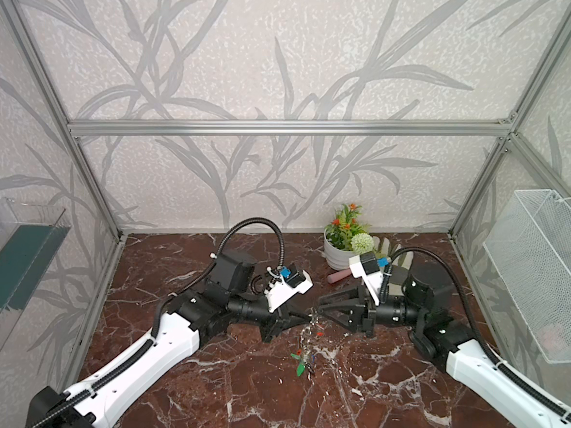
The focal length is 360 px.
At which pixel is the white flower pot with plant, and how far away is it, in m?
(345, 237), 1.030 m
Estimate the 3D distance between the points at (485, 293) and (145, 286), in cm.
106.8
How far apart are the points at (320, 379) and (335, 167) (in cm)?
62.7
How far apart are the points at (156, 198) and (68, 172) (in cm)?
26.2
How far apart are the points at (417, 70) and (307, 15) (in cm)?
30.3
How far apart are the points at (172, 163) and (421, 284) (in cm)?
81.1
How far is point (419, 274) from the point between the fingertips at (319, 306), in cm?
19.1
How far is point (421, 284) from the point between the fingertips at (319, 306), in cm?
19.2
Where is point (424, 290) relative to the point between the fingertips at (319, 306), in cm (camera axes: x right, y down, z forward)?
16.1, -3.8, -10.0
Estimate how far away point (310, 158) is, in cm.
107.9
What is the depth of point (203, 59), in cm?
85.9
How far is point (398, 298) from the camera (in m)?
0.665
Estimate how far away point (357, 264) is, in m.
0.622
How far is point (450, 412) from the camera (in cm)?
85.4
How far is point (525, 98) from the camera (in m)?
0.905
